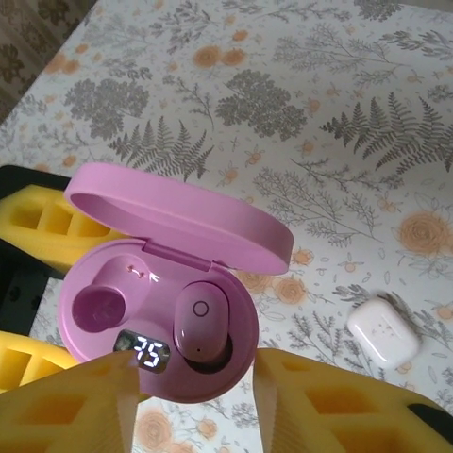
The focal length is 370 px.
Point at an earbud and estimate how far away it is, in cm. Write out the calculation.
Location: (202, 304)
Edge pixels: (201, 282), (201, 363)
Apparent size = 363 - 282 = 81 px
Physical size ≈ 2.2 cm
Depth = focal length × physical size / apparent size = 370 × 2.2 / 81 = 10.0 cm
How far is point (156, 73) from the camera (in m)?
0.551
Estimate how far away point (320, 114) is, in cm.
44.4
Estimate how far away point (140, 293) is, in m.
0.109
